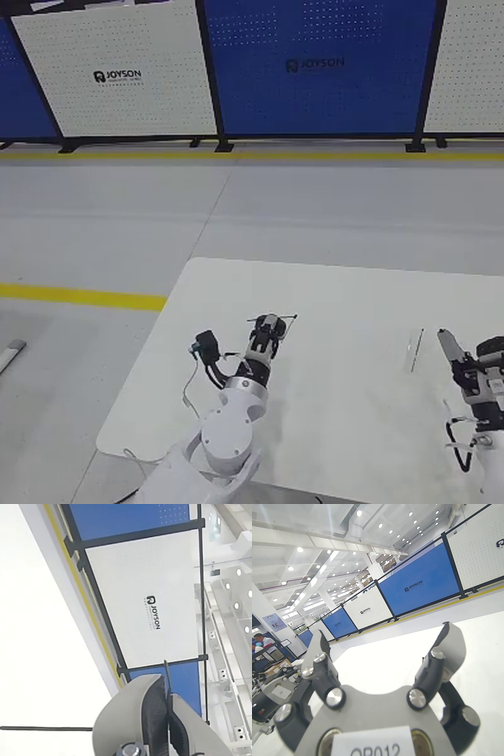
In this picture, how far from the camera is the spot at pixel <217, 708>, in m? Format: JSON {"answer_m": 5.67}
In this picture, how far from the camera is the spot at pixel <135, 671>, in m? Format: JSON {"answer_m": 2.84}
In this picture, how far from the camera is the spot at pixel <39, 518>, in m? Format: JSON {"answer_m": 1.91}
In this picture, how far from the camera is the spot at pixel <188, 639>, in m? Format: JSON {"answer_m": 2.58}
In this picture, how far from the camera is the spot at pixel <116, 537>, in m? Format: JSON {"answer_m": 2.27}
